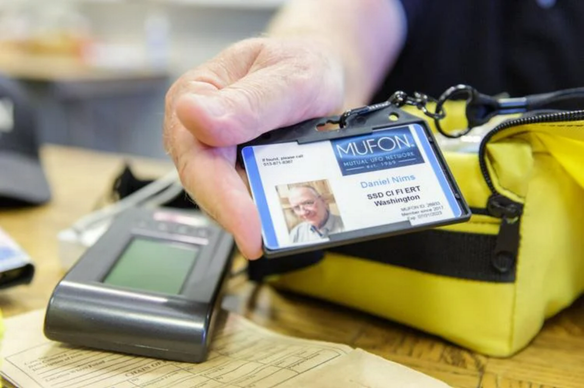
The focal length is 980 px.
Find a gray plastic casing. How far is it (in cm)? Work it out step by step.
Pixel: (142, 308)
Opposite edges: (44, 325), (230, 262)
Size in pixels = sqrt((230 - 44)**2 + (325 - 262)**2) = 196 px
Real size ~ 8.6 cm
Distance = focal length * real size / size in pixels = 980 * 8.6 / 196 = 43.0 cm
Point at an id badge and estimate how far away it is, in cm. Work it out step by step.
Pixel: (349, 182)
Opposite edges: (251, 190), (451, 175)
Size in pixels = sqrt((451 - 251)**2 + (190 - 175)**2) = 201 px
Real size ~ 8.5 cm
Distance = focal length * real size / size in pixels = 980 * 8.5 / 201 = 41.4 cm
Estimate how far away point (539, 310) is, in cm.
45.9
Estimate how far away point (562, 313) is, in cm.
49.6
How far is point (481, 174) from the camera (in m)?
0.443
